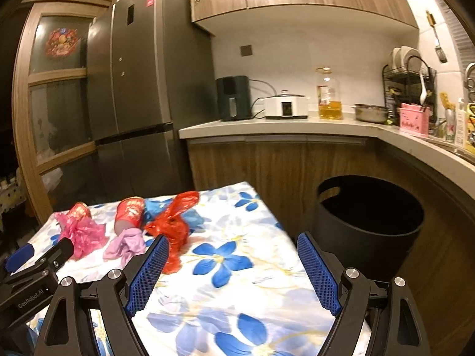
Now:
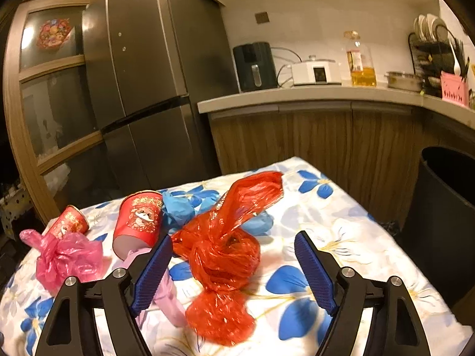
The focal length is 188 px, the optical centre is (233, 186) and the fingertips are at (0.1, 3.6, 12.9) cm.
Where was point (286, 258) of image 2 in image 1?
[208, 240]
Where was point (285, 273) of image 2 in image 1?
[204, 246]
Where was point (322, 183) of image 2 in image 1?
[252, 201]
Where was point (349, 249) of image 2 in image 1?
[248, 240]
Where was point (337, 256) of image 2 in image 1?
[239, 243]
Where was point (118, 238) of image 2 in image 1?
[118, 221]
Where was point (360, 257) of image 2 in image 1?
[254, 246]
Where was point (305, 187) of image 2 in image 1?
[239, 203]
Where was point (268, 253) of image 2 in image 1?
[198, 236]
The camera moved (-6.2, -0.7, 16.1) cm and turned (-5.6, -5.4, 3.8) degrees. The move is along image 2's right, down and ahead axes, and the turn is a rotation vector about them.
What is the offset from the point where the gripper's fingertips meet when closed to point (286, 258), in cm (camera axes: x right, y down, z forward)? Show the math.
Match in image 1: (208, 240)
Lens distortion: too large to triangulate
Estimated depth ≈ 17.8 cm
Right of the camera ≈ 5.5 cm
Down from the camera ≈ 7.4 cm
From the fingertips = (right, down, depth) - fingertips = (5.5, 7.4, 17.8) - (0.1, 3.6, 12.9) = (5.4, 3.8, 4.9) cm
Between the fingers? no
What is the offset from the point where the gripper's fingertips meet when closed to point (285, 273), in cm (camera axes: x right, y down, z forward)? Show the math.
Match in image 1: (204, 246)
Lens distortion: too large to triangulate
Estimated depth ≈ 16.0 cm
Right of the camera ≈ 5.0 cm
Down from the camera ≈ 8.2 cm
From the fingertips = (right, down, depth) - fingertips = (5.0, 8.2, 16.0) - (0.1, 3.6, 12.9) = (4.9, 4.6, 3.1) cm
Between the fingers? no
